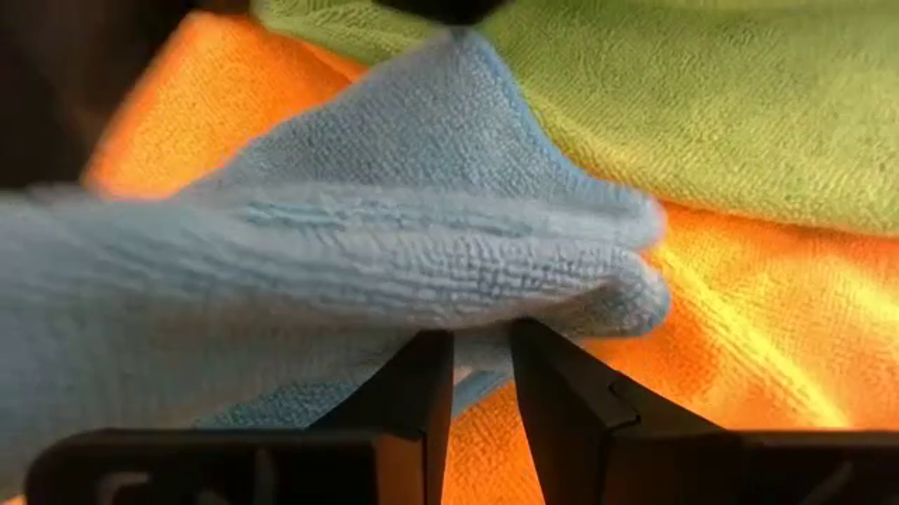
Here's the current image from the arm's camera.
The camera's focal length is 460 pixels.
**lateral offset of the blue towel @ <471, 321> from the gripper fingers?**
That's 0.2 inches to the left.

